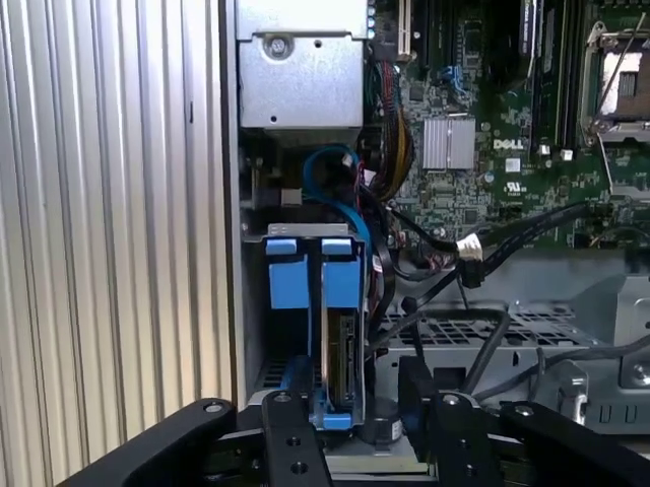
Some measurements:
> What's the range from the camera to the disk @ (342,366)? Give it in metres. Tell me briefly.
Around 0.237 m.
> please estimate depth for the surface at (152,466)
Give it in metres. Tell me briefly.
About 0.084 m.
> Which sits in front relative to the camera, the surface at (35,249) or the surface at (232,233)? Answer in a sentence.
The surface at (232,233) is closest.
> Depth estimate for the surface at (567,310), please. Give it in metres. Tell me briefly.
Approximately 0.373 m.
